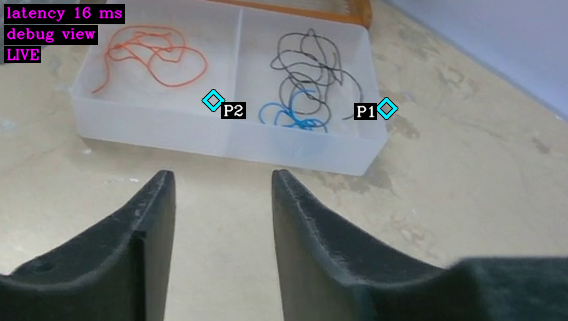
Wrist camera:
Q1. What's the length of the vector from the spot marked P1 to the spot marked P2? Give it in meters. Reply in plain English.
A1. My estimate is 0.199 meters.

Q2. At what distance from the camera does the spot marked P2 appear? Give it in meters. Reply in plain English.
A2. It's about 0.485 meters away.

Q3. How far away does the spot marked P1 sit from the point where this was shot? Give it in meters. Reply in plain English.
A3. About 0.542 meters from the camera.

